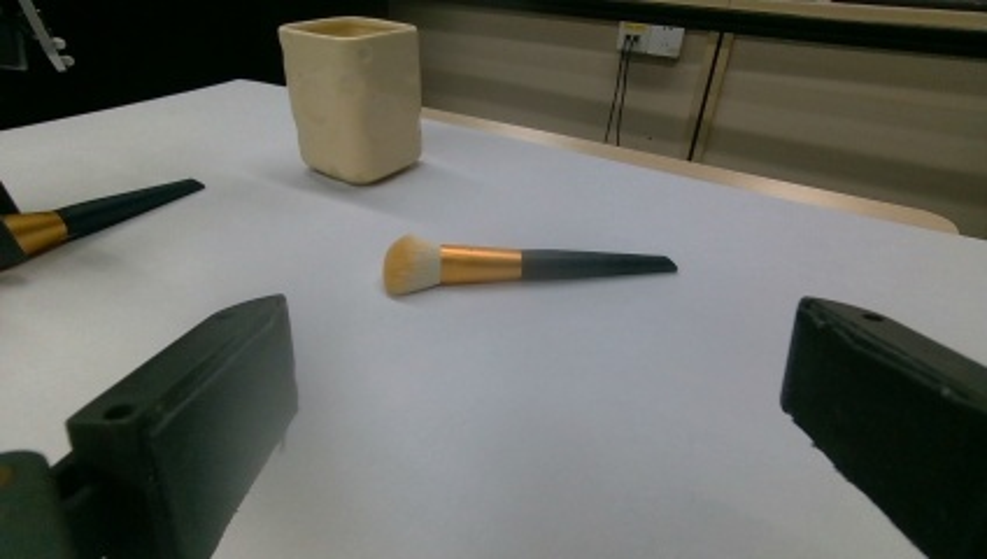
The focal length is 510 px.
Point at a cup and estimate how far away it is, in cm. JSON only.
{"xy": [350, 54], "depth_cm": 33.8}
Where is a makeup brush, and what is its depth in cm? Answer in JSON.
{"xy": [422, 264], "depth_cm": 27.5}
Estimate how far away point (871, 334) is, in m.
0.075
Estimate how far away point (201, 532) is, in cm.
6.3
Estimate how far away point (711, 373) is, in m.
0.237
